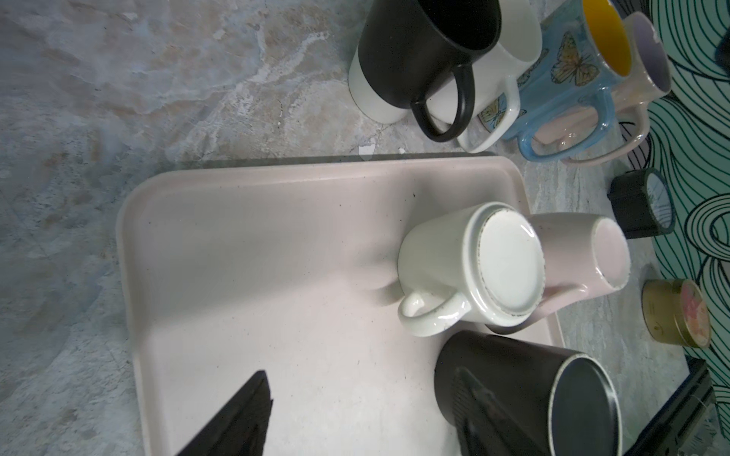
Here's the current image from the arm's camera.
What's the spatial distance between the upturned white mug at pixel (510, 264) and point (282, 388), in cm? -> 17.6 centimeters.
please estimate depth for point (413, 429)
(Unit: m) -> 0.214 meters.
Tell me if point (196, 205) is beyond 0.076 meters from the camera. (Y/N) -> Y.
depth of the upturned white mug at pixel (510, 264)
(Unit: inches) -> 6.9 inches.
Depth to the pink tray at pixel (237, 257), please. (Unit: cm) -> 17.9 centimeters.
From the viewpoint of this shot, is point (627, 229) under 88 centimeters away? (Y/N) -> Y.
